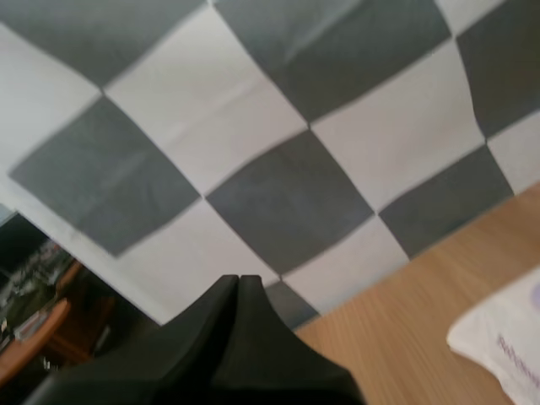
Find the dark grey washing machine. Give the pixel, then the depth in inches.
There isn't a dark grey washing machine in this view.
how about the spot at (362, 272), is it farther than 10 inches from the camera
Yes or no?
yes
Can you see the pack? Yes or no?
yes
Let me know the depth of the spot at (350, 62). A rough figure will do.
approx. 16 inches
